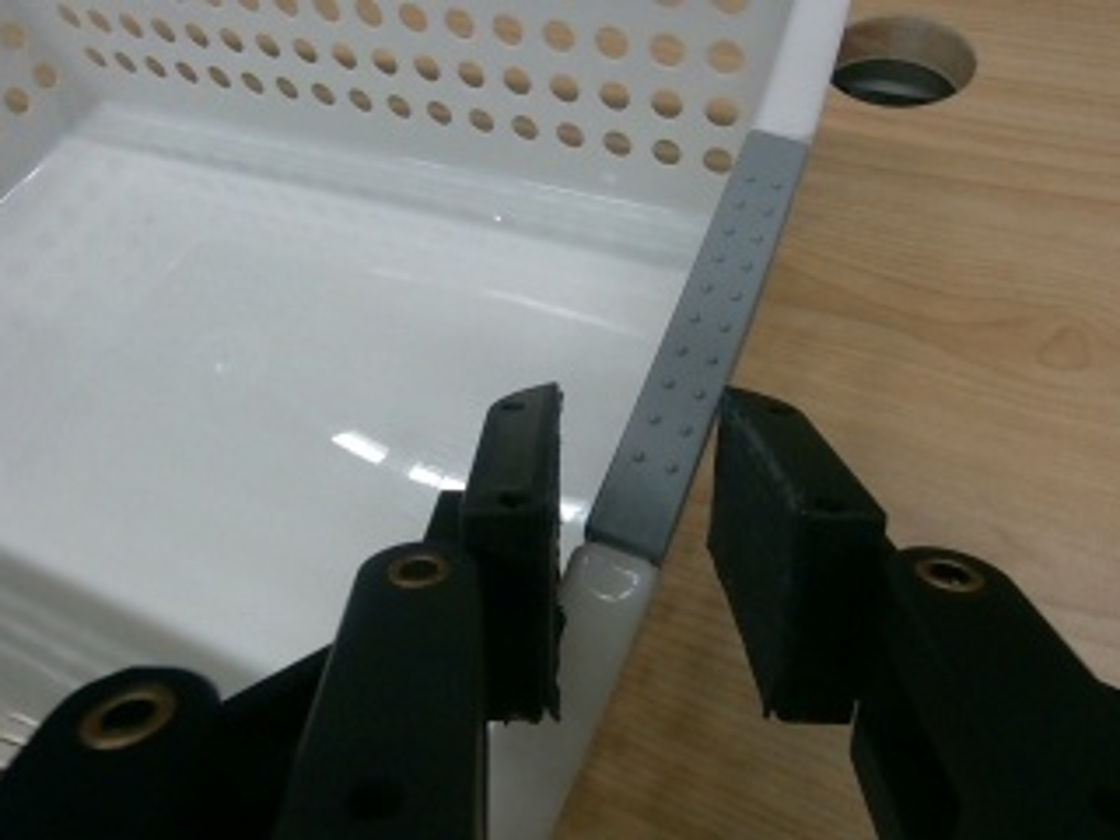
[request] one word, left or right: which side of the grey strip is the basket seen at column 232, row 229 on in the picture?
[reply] Left.
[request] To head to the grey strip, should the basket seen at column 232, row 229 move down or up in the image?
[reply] Down.
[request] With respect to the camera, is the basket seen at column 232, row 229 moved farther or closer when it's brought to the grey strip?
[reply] Closer.
